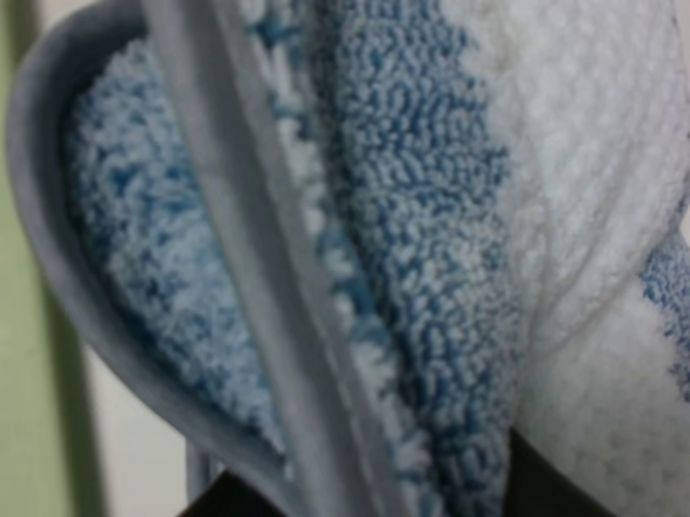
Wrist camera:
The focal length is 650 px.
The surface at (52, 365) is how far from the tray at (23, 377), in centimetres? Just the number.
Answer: 0.9
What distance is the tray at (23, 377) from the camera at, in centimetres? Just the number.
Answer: 20.2
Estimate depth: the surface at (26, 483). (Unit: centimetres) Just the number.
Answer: 19.6
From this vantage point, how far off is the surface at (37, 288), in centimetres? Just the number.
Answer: 20.8
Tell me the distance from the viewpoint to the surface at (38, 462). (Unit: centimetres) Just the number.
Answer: 19.8
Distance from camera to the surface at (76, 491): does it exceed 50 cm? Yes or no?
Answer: No
